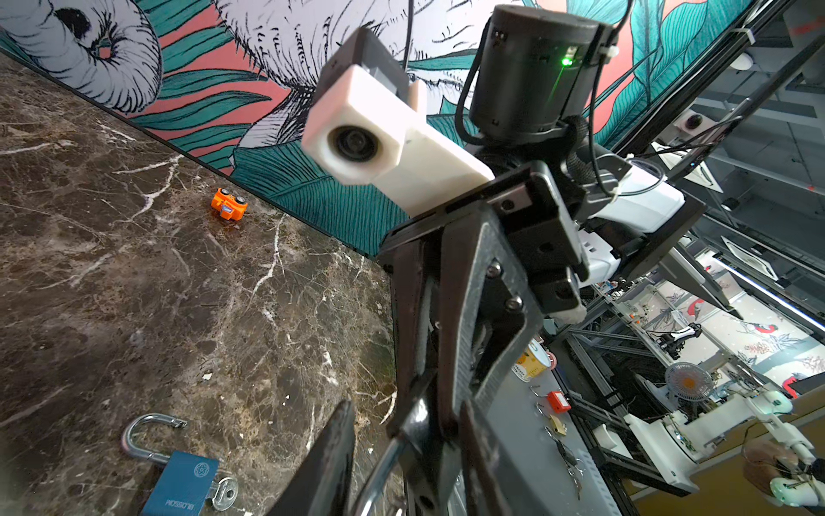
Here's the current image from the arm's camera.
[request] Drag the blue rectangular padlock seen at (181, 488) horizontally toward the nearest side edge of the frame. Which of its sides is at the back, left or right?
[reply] right
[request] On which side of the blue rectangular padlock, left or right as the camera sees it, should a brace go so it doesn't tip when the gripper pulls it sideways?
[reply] right
